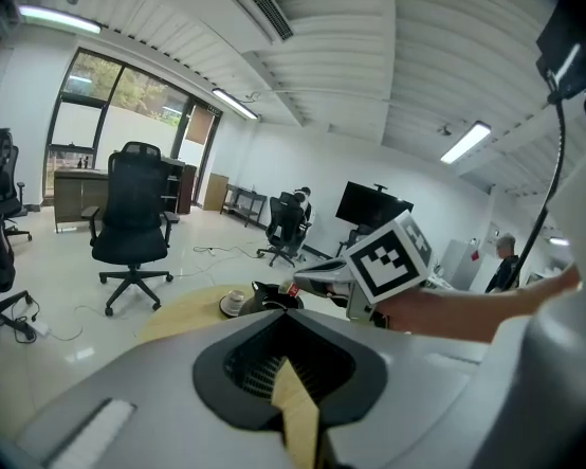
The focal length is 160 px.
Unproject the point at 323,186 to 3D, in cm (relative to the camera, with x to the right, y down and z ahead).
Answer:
(65.6, -103.7, 336.7)

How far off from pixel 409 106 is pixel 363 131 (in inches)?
55.22

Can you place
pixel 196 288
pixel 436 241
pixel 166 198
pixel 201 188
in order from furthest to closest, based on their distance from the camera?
pixel 201 188, pixel 436 241, pixel 166 198, pixel 196 288

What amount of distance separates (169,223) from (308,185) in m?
2.956

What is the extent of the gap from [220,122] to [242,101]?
84.0 centimetres

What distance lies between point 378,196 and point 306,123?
2.475 meters

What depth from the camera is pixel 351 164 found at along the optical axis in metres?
3.107

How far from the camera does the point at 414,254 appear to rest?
0.394 feet

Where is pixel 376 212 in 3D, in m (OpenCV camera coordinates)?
(1.443, -0.387, 2.595)

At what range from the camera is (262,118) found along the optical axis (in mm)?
3754

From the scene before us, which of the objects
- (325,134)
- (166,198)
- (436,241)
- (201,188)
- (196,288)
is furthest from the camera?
(201,188)

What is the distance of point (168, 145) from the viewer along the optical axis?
106.94 inches

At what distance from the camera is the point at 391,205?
2459 mm

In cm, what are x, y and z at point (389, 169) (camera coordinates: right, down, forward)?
(194.8, -129.8, 282.1)

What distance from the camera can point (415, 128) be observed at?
2013 mm

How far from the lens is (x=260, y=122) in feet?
12.658

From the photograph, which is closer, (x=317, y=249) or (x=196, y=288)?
(x=196, y=288)

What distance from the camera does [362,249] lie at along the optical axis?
145 millimetres

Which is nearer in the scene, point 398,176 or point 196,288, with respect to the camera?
point 196,288

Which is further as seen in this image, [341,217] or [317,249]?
[317,249]

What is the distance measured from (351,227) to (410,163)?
5.894 ft

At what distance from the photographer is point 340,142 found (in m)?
3.156

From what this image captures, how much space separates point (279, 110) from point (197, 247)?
343.3 cm
